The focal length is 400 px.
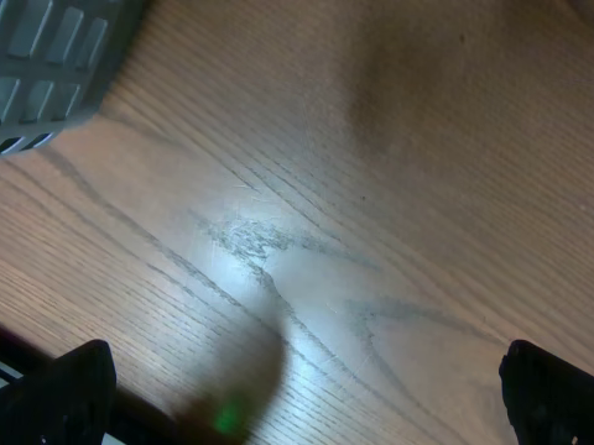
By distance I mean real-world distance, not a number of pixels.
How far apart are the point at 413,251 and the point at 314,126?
0.331ft

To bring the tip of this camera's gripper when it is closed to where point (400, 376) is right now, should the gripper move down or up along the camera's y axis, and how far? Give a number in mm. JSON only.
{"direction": "down", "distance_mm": 73}

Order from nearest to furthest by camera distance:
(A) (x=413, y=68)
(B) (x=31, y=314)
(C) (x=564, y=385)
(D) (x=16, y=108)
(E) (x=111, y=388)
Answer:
(C) (x=564, y=385) → (E) (x=111, y=388) → (D) (x=16, y=108) → (A) (x=413, y=68) → (B) (x=31, y=314)

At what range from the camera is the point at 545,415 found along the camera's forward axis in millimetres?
79

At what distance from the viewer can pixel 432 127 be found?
239mm

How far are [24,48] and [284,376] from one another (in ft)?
0.794

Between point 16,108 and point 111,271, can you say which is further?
point 111,271

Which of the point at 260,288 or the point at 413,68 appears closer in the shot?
the point at 413,68

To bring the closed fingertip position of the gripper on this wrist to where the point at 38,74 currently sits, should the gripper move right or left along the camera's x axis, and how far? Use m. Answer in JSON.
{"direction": "left", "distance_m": 0.118}

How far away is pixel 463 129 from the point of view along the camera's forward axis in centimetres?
23.7

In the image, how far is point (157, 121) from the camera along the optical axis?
25.7 cm

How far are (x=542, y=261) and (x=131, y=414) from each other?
12.35 inches

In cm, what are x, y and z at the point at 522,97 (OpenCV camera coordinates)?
(13.1, -7.3, 22.9)

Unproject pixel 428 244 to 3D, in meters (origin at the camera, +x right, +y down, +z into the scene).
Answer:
(0.084, 0.014, 0.255)

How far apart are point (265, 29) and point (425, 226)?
15.5cm

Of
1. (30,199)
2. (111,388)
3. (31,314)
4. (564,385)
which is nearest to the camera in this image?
(564,385)

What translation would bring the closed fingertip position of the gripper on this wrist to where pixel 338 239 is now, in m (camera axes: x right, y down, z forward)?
(0.026, -0.023, 0.165)

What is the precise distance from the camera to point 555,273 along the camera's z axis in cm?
25.0

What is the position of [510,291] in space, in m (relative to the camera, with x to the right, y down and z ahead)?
(0.138, 0.044, 0.256)

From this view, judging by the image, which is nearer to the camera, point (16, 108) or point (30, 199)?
point (16, 108)

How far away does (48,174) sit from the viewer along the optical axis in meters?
0.273

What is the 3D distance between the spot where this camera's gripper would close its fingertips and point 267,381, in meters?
0.212

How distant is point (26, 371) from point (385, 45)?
335mm

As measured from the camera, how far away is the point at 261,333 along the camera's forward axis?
282 mm

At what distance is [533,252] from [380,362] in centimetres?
12.3

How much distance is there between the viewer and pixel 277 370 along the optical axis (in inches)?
11.30

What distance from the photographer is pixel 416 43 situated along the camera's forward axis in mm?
230
